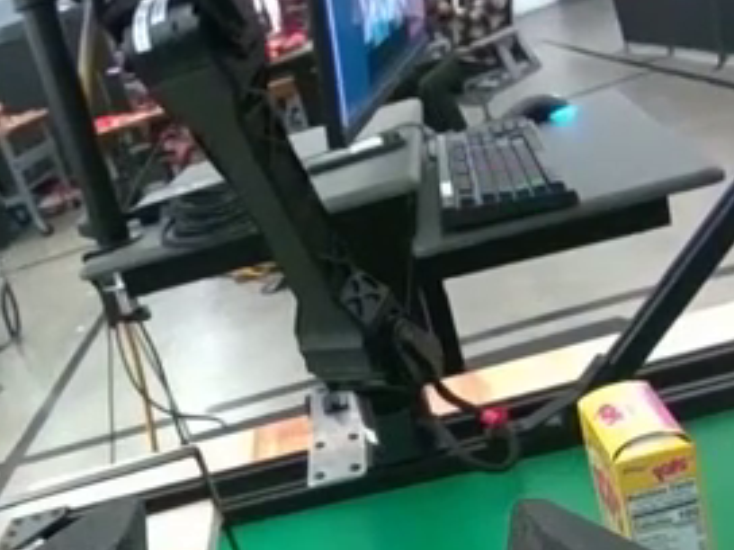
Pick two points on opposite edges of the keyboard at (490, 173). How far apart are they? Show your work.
Actual size ≈ 13.6 cm
Edge pixels: (440, 184), (545, 161)
Size in pixels = √((545 − 440)² + (184 − 161)²) = 107 px
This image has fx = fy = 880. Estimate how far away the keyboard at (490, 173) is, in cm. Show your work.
Distance = focal length × actual size / size in pixels = 880 × 13.6 / 107 = 111.9 cm
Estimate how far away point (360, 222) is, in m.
1.094
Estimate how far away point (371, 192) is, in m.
1.089
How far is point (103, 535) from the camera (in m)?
0.092
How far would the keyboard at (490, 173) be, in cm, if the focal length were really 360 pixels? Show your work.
Distance = focal length × actual size / size in pixels = 360 × 13.6 / 107 = 45.8 cm
